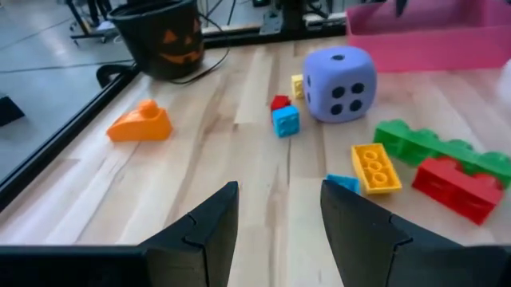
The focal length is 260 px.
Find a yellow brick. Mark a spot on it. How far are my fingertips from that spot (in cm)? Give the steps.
Where the fingertips would meet: at (281, 191), depth: about 11.0 cm
Yellow brick: at (375, 171), depth: about 25.6 cm
Ahead = object depth - fingertip depth = 25.6 - 11.0 = 14.6 cm
Right of the fingertips: about 10.7 cm
Down from the fingertips: about 0.6 cm
Total distance = sqrt(ahead^2 + right^2 + down^2) = sqrt(14.6^2 + 10.7^2 + 0.6^2) = 18.1 cm
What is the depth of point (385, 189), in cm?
23.9
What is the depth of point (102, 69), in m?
0.557
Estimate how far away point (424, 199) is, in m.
0.251
